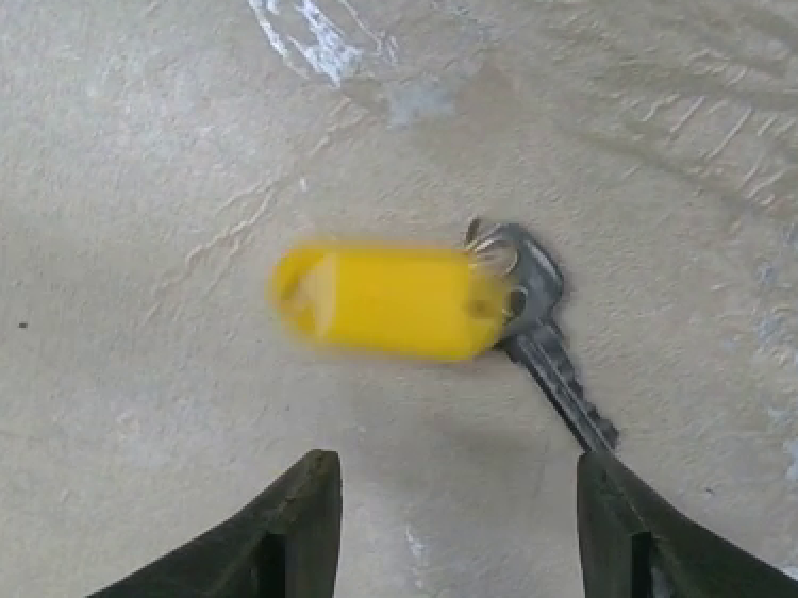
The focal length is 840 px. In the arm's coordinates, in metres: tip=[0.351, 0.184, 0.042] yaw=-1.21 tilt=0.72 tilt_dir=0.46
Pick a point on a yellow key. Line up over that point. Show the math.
Yellow key: pixel (411, 303)
Going straight down, the gripper lands at: (471, 429)
Gap right in the picture ≈ -0.011 m
Gap up in the picture ≈ 0.028 m
Picture right, in the arm's axes = (cos(yaw), sin(yaw)) = (cos(-1.21), sin(-1.21)) = (0.353, -0.936)
Picture up, in the arm's axes = (-sin(yaw), cos(yaw)) = (0.936, 0.353)
Move = gap right × picture right + gap up × picture up = -0.011 × (0.353, -0.936) + 0.028 × (0.936, 0.353) = (0.022, 0.020) m
New position = tip + move = (0.351, 0.184) + (0.022, 0.020) = (0.373, 0.204) m
Length of the move = √(0.022² + 0.020²) = 0.030 m
Lined up before moving (within 0.02 m)? 0.030 ≥ 0.02, so no
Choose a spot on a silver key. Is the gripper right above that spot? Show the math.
Silver key: pixel (533, 341)
Going straight down, the gripper lands at: (471, 429)
Gap right in the picture ≈ 0.013 m
Gap up in the picture ≈ 0.020 m
Picture right, in the arm's axes = (cos(yaw), sin(yaw)) = (cos(-1.21), sin(-1.21)) = (0.353, -0.936)
Picture up, in the arm's axes = (-sin(yaw), cos(yaw)) = (0.936, 0.353)
Move = gap right × picture right + gap up × picture up = 0.013 × (0.353, -0.936) + 0.020 × (0.936, 0.353) = (0.023, -0.005) m
New position = tip + move = (0.351, 0.184) + (0.023, -0.005) = (0.374, 0.179) m
Length of the move = √(0.023² + (-0.005)²) = 0.024 m
Lined up (within 0.02 m)? 0.024 ≥ 0.02, so no
